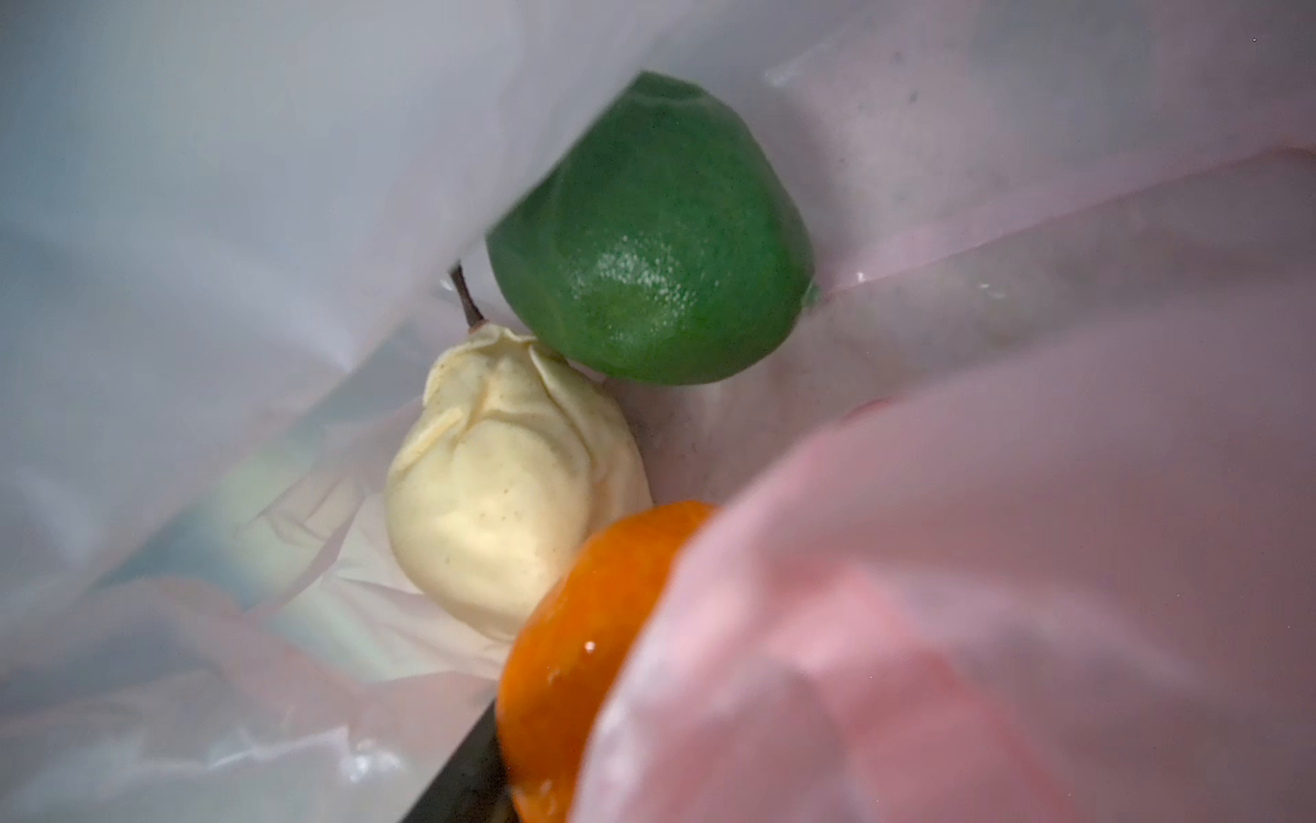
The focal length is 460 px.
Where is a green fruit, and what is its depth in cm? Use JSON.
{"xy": [651, 258], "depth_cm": 9.9}
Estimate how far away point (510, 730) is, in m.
0.07
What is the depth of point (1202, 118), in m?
0.09
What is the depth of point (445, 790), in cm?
7.2
